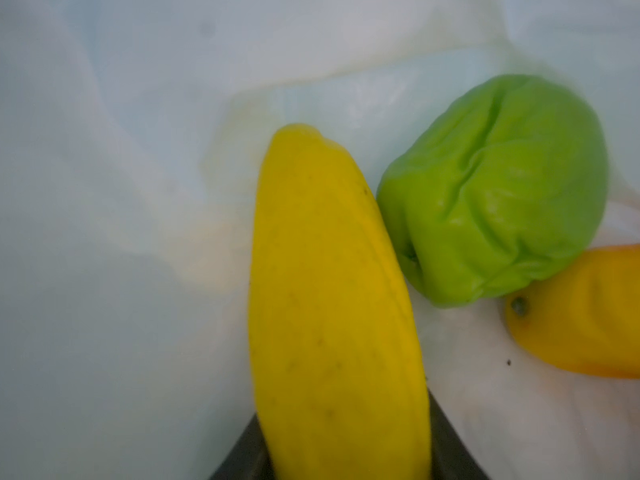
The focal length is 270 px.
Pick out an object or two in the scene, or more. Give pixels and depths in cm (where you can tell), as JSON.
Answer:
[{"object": "elongated yellow fruit", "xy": [327, 270]}, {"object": "green fruit", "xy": [493, 191], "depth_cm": 6.7}]

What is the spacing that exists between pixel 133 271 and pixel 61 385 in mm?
44

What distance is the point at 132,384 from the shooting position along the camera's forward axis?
4.45 inches

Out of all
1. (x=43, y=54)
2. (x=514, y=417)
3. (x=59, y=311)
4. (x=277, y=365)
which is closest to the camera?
(x=277, y=365)

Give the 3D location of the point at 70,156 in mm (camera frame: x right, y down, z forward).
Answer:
(-131, -42, 154)

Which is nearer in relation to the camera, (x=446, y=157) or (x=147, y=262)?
(x=446, y=157)

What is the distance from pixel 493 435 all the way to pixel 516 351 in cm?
3.3

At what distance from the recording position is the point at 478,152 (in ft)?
0.238

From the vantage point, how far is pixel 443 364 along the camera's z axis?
0.362 ft

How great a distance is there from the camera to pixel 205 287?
4.94 inches

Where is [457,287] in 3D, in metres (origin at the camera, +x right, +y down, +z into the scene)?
(0.040, 0.013, 0.074)

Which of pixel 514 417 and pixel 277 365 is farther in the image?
pixel 514 417

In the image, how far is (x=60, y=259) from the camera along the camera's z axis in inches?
5.23

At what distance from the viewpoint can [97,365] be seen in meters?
0.116

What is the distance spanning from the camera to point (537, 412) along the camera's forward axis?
0.333ft

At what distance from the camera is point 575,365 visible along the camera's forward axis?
8.6 centimetres

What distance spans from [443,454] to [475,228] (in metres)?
0.052

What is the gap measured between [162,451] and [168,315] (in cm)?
4.5
